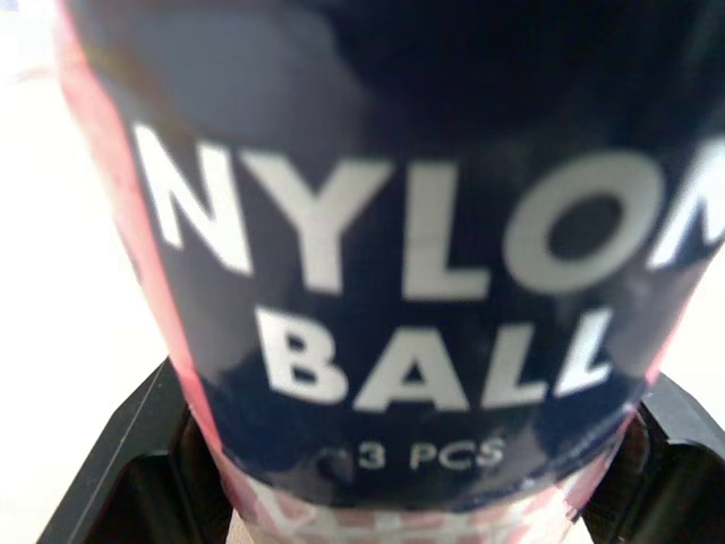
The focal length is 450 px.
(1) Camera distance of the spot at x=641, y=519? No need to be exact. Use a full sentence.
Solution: The distance from the camera to the spot at x=641, y=519 is 6 cm.
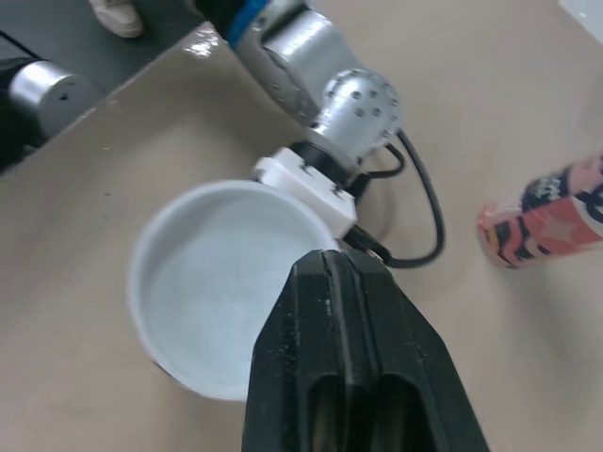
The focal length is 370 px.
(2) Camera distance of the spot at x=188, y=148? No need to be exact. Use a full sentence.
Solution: The distance from the camera to the spot at x=188, y=148 is 27 cm.
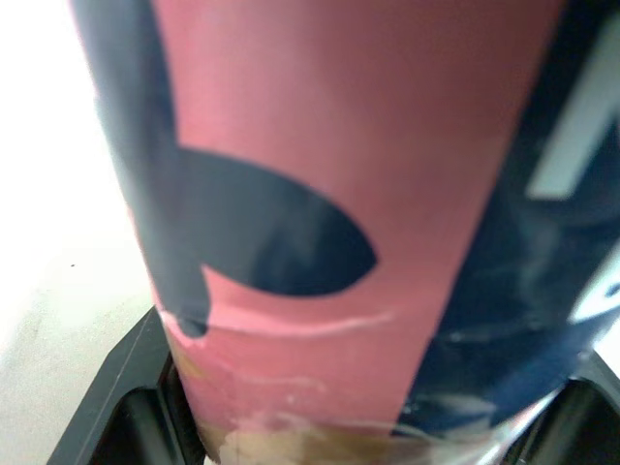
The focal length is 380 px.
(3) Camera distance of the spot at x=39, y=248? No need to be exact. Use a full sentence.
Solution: The distance from the camera to the spot at x=39, y=248 is 12 cm.
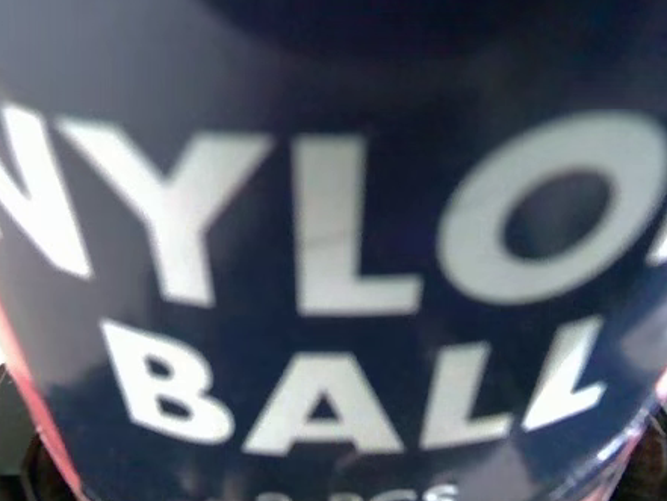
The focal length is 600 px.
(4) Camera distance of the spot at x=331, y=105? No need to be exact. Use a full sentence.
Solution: The distance from the camera to the spot at x=331, y=105 is 4 cm.
